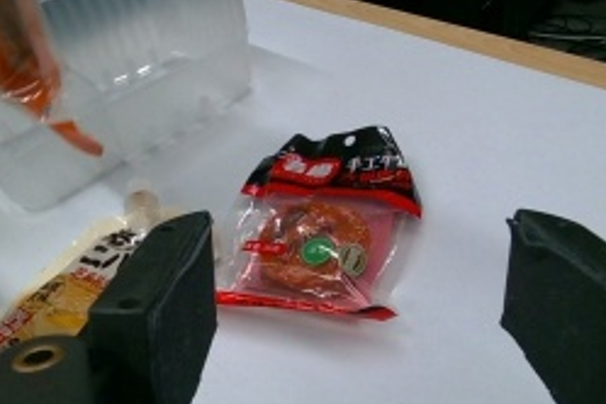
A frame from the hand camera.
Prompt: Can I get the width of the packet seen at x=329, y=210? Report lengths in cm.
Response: 10.6 cm

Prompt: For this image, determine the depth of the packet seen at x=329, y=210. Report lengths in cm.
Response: 30.2 cm

